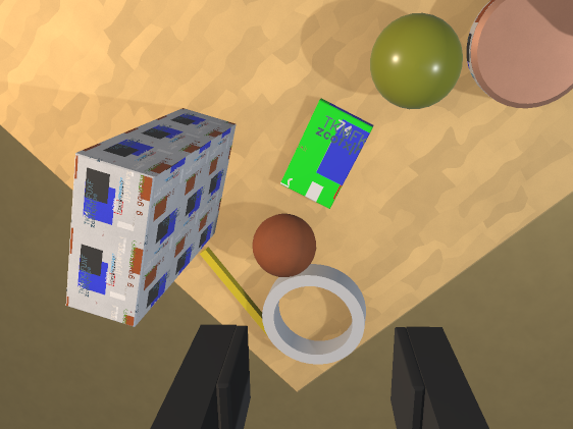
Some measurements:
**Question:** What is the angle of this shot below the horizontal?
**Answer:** 67 deg

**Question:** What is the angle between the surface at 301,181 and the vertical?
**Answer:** 90 deg

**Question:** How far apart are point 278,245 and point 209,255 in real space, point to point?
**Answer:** 98 mm

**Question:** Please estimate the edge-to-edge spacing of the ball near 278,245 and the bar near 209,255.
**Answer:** 52 mm

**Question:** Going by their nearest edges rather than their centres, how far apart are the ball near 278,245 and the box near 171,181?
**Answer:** 42 mm

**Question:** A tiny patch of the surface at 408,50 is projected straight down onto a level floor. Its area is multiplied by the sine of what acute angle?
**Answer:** 69 deg

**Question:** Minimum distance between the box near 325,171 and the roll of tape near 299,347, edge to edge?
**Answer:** 61 mm

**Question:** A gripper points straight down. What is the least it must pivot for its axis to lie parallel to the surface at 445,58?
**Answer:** 54 deg

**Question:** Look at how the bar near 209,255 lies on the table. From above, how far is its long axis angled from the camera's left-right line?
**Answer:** 53 deg

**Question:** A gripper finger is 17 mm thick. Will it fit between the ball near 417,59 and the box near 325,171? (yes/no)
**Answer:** Yes

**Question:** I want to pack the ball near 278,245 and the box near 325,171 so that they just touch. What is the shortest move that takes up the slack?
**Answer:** 19 mm

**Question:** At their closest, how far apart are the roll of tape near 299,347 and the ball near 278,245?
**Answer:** 6 mm

